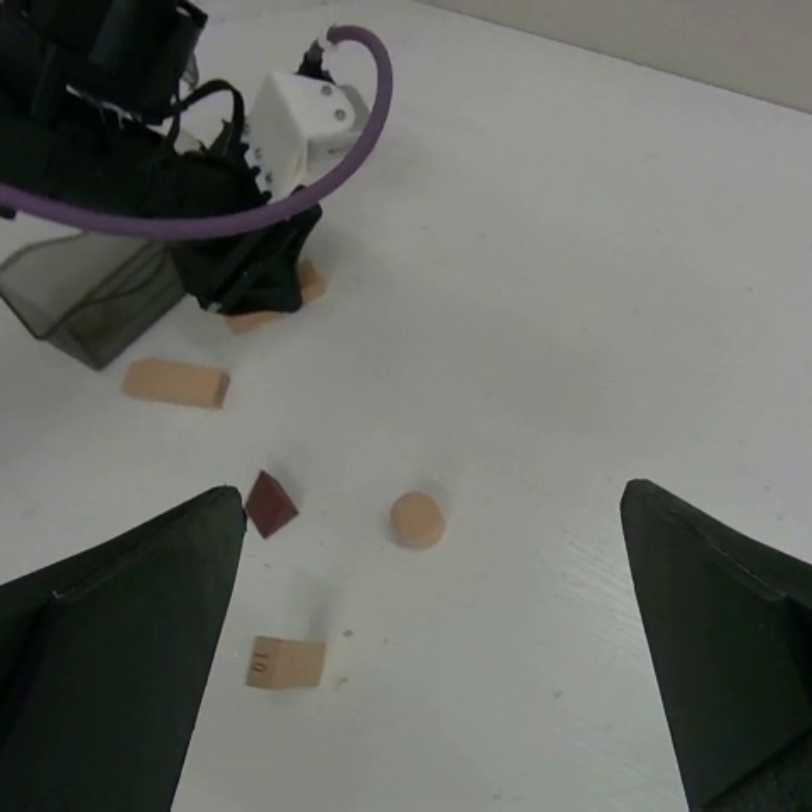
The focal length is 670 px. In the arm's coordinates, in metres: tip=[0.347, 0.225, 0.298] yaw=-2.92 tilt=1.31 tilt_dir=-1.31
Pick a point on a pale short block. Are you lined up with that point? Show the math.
Pale short block: at (286, 663)
Spot straight below the gripper: (508, 635)
Error right in the image ≈ -0.114 m
Error up in the image ≈ -0.019 m
Image right, in the arm's axes = (cos(yaw), sin(yaw)) = (cos(-2.92), sin(-2.92)) = (-0.976, -0.220)
Image up, in the arm's axes = (-sin(yaw), cos(yaw)) = (0.220, -0.976)
Move = error right × image right + error up × image up = -0.114 × (-0.976, -0.220) + (-0.019) × (0.220, -0.976) = (0.107, 0.044) m
Goal = tip + move = (0.347, 0.225) + (0.107, 0.044) = (0.454, 0.269) m
Length of the move = √(0.107² + 0.044²) = 0.116 m
Lined up (within 0.02 m)? 0.116 ≥ 0.02, so no
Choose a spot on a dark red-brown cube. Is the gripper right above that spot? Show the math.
Dark red-brown cube: at (269, 501)
Spot straight below the gripper: (508, 635)
Error right in the image ≈ -0.147 m
Error up in the image ≈ 0.081 m
Image right, in the arm's axes = (cos(yaw), sin(yaw)) = (cos(-2.92), sin(-2.92)) = (-0.976, -0.220)
Image up, in the arm's axes = (-sin(yaw), cos(yaw)) = (0.220, -0.976)
Move = error right × image right + error up × image up = -0.147 × (-0.976, -0.220) + 0.081 × (0.220, -0.976) = (0.161, -0.047) m
Goal = tip + move = (0.347, 0.225) + (0.161, -0.047) = (0.508, 0.178) m
Length of the move = √(0.161² + (-0.047)²) = 0.168 m
Lined up (within 0.02 m)? 0.168 ≥ 0.02, so no
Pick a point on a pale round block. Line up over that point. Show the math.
Pale round block: at (416, 520)
Spot straight below the gripper: (508, 635)
Error right in the image ≈ -0.050 m
Error up in the image ≈ 0.063 m
Image right, in the arm's axes = (cos(yaw), sin(yaw)) = (cos(-2.92), sin(-2.92)) = (-0.976, -0.220)
Image up, in the arm's axes = (-sin(yaw), cos(yaw)) = (0.220, -0.976)
Move = error right × image right + error up × image up = -0.050 × (-0.976, -0.220) + 0.063 × (0.220, -0.976) = (0.063, -0.050) m
Goal = tip + move = (0.347, 0.225) + (0.063, -0.050) = (0.410, 0.175) m
Length of the move = √(0.063² + (-0.050)²) = 0.080 m
Lined up before moving (within 0.02 m)? 0.080 ≥ 0.02, so no
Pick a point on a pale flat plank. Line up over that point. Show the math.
Pale flat plank: at (176, 384)
Spot straight below the gripper: (508, 635)
Error right in the image ≈ -0.228 m
Error up in the image ≈ 0.171 m
Image right, in the arm's axes = (cos(yaw), sin(yaw)) = (cos(-2.92), sin(-2.92)) = (-0.976, -0.220)
Image up, in the arm's axes = (-sin(yaw), cos(yaw)) = (0.220, -0.976)
Move = error right × image right + error up × image up = -0.228 × (-0.976, -0.220) + 0.171 × (0.220, -0.976) = (0.260, -0.117) m
Goal = tip + move = (0.347, 0.225) + (0.260, -0.117) = (0.607, 0.108) m
Length of the move = √(0.260² + (-0.117)²) = 0.285 m
Lined up before moving (within 0.02 m)? 0.285 ≥ 0.02, so no
